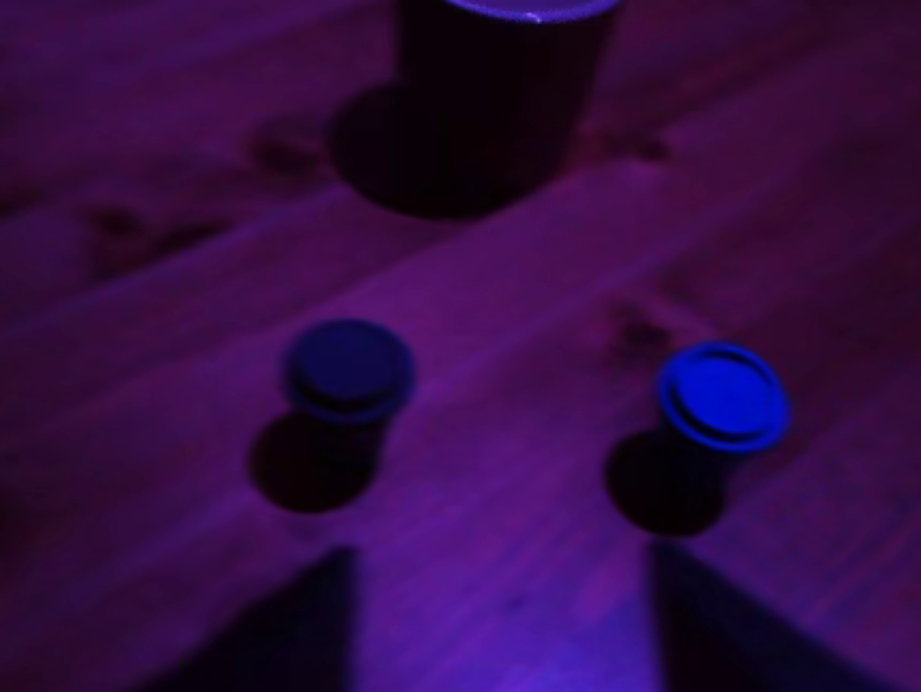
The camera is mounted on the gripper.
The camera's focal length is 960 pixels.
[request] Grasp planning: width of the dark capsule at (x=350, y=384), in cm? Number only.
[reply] 3.5
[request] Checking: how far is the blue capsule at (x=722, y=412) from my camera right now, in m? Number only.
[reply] 0.271
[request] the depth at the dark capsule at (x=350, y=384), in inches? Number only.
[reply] 10.3
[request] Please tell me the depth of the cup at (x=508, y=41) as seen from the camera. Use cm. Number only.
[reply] 31.0
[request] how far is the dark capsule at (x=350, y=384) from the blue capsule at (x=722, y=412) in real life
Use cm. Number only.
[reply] 10.4
